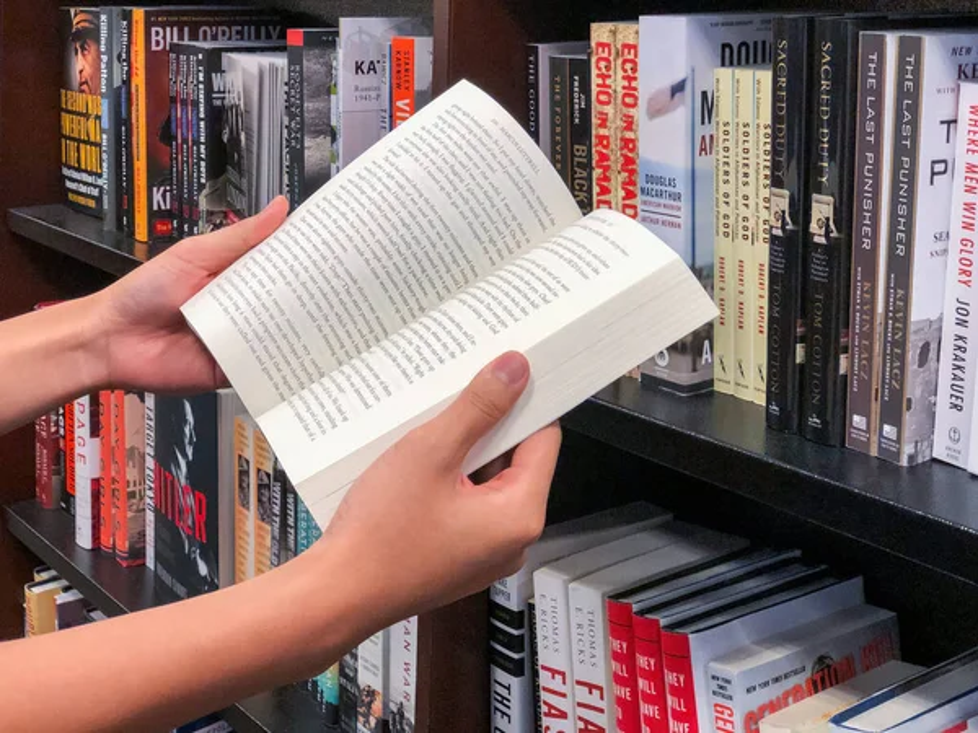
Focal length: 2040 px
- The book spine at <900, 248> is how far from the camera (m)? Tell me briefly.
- About 1.105 metres from the camera.
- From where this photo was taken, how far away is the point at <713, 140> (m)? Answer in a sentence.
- I'd say 1.217 metres.
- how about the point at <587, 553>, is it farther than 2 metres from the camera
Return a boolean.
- false
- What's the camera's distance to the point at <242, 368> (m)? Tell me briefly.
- Somewhere near 1.161 metres.
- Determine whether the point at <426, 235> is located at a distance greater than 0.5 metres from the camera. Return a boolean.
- true
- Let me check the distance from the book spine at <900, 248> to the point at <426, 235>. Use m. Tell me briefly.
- About 0.267 metres, straight-line.
